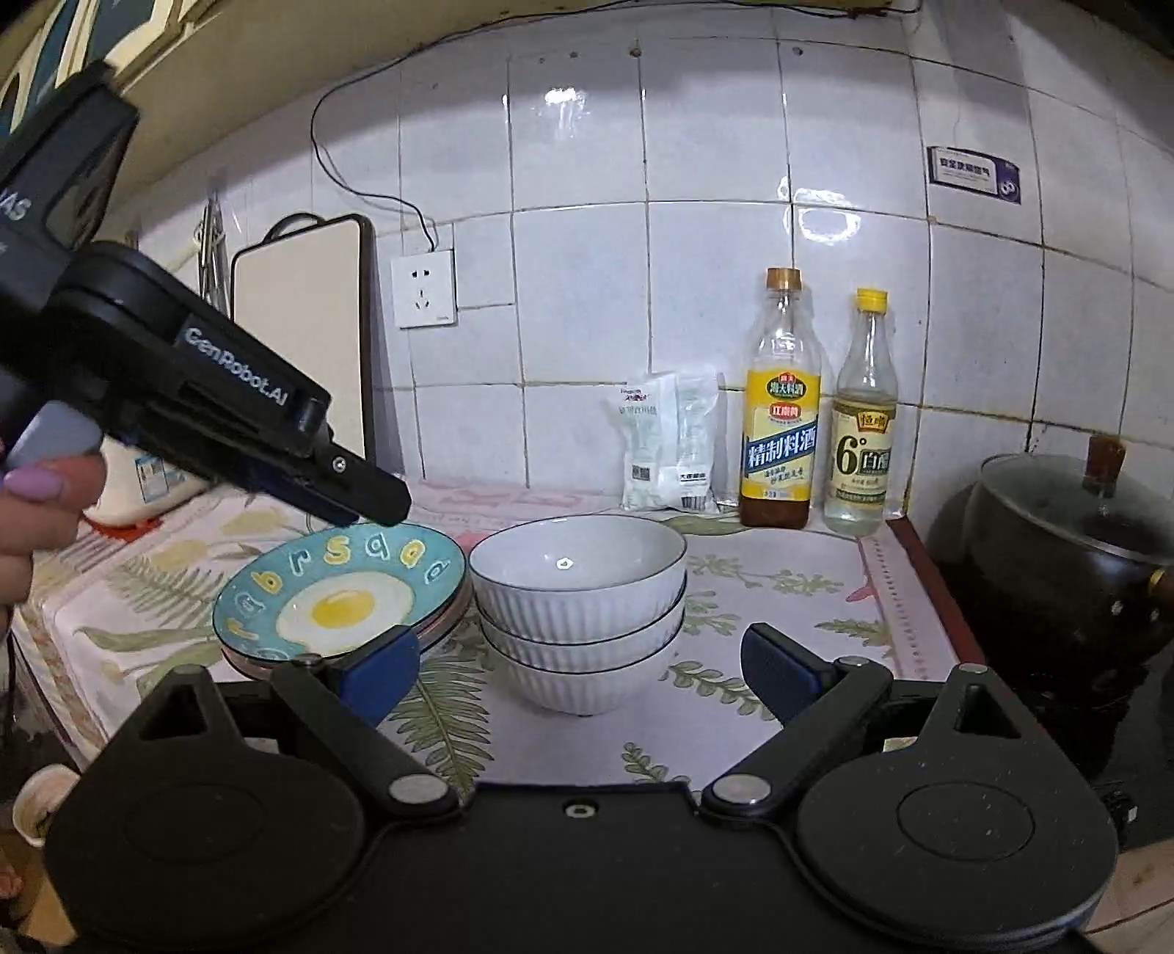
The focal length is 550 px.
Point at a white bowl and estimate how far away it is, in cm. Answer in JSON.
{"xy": [560, 601], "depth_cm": 24.8}
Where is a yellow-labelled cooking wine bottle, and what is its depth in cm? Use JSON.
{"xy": [780, 422], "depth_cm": 50.5}
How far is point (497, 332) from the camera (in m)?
0.609
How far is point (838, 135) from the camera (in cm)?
41.9
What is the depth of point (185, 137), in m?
0.559
